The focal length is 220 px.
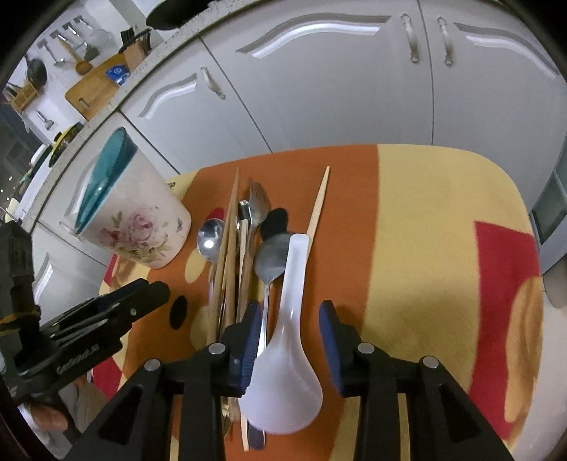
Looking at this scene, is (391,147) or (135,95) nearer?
(391,147)

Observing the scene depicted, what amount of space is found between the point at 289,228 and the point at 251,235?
34mm

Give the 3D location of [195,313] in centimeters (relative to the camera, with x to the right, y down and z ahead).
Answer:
(-8.3, 5.8, 18.5)

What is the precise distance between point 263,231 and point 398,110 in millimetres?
423

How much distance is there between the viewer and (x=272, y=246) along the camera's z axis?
0.179 metres

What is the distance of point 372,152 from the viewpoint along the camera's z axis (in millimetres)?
192

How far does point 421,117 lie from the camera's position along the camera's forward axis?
1.136 feet

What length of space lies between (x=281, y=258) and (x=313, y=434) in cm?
13.3

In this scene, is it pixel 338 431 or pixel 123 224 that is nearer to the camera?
pixel 338 431

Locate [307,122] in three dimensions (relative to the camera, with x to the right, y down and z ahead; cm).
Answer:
(5.4, -31.8, 47.3)

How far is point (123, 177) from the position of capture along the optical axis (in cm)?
14.8

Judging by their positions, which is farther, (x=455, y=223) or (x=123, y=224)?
(x=123, y=224)

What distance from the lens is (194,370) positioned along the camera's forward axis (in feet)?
0.214

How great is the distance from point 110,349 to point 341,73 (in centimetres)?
52.5

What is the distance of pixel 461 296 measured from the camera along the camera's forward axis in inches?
4.26

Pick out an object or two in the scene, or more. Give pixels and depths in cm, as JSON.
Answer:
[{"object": "white plastic soup spoon", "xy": [283, 362], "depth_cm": 12.8}, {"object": "single chopstick", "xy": [318, 202], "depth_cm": 18.4}]

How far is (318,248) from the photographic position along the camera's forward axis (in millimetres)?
168

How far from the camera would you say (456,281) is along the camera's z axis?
0.114 meters
